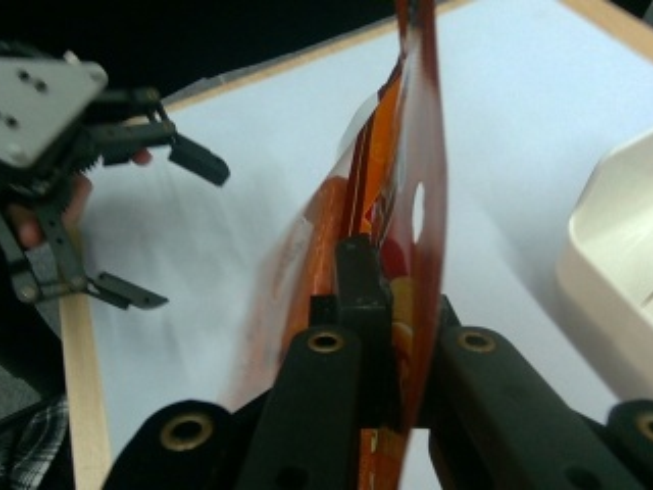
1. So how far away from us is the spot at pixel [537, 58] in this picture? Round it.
0.40 meters
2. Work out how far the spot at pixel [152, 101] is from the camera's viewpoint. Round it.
0.28 meters
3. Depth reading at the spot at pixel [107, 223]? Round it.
0.36 meters
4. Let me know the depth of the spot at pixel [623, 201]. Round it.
0.26 meters
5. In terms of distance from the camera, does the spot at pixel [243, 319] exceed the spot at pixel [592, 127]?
no
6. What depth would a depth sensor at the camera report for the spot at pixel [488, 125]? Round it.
0.36 meters
